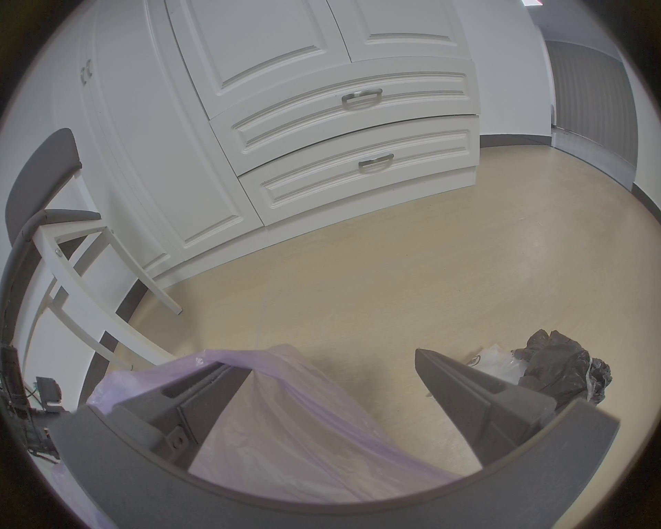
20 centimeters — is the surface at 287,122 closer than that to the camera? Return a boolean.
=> false
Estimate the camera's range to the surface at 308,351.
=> 30.3 centimeters
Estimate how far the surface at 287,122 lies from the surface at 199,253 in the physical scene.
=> 56.5 centimeters
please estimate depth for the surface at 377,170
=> 49.3 centimeters
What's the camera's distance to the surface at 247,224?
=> 56.4 centimeters
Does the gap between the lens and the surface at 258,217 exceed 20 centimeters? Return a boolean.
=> true
